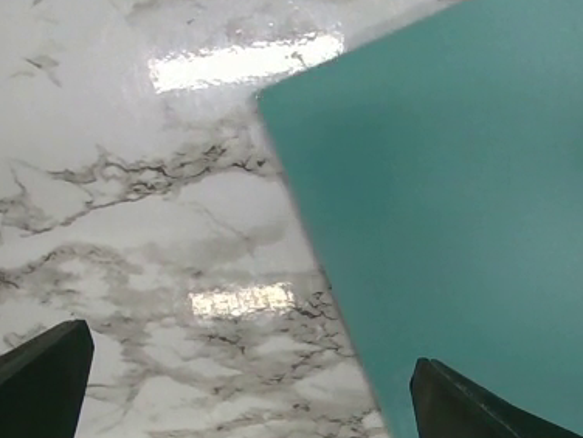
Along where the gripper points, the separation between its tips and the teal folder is thirteen centimetres.
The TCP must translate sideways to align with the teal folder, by twelve centimetres right.
